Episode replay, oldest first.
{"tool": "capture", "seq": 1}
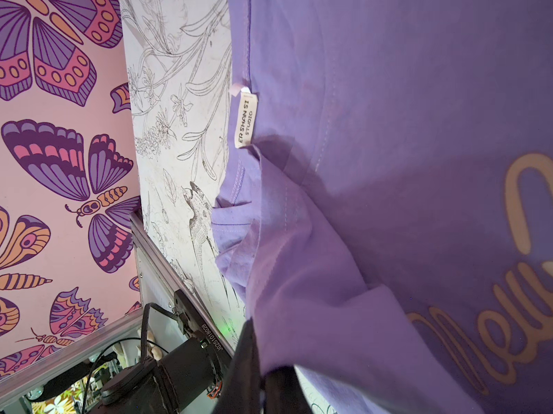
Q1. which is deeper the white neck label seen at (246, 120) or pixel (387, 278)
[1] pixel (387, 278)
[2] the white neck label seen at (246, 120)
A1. [2] the white neck label seen at (246, 120)

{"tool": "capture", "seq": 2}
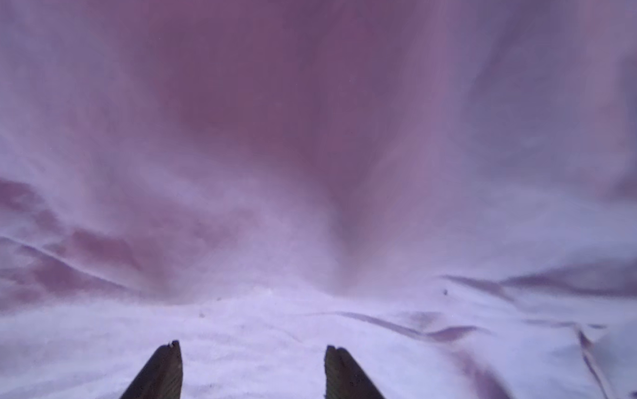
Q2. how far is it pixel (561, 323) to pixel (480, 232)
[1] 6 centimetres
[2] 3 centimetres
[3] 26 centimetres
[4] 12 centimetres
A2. [1] 6 centimetres

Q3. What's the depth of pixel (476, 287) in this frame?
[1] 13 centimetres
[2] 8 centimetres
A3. [1] 13 centimetres

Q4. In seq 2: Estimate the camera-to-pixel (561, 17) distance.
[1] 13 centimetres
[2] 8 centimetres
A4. [2] 8 centimetres

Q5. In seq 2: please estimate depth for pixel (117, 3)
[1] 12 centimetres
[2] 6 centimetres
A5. [2] 6 centimetres

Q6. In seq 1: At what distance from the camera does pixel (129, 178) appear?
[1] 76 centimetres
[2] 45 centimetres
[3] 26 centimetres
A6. [2] 45 centimetres

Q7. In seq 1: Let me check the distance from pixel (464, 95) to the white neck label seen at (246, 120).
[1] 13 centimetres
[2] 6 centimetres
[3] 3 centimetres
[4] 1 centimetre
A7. [1] 13 centimetres

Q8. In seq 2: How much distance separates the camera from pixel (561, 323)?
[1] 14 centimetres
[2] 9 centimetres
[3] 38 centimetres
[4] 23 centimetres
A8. [1] 14 centimetres

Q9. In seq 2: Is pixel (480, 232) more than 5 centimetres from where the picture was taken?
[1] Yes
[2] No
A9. [1] Yes

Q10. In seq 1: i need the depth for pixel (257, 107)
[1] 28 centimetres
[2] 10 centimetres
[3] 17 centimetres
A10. [3] 17 centimetres

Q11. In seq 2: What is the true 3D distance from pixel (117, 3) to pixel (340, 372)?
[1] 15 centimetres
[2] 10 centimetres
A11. [2] 10 centimetres

